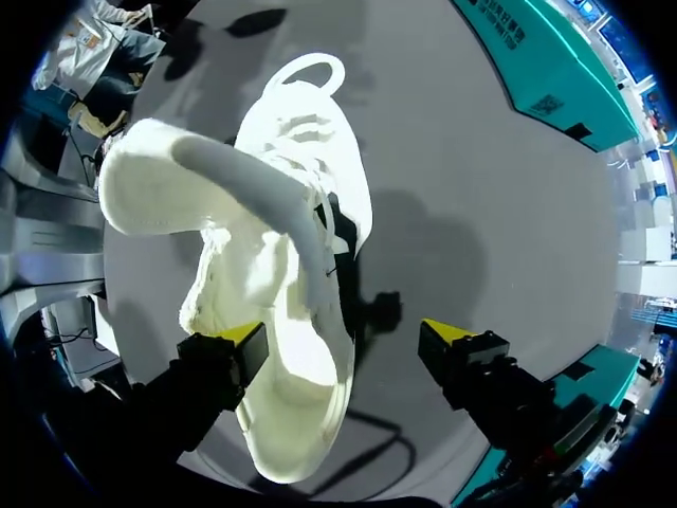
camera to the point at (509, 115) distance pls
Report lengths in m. Roughly 0.194 meters.
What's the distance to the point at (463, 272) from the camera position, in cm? Approximately 19.1 centimeters.
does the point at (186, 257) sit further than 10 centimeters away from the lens yes
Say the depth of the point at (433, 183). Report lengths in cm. The camera is 19.4 centimeters from the point at (433, 183).
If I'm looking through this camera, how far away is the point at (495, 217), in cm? The camera is 19.2 centimeters from the point at (495, 217).
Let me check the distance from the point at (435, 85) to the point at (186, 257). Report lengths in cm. It's about 34.1 centimeters.
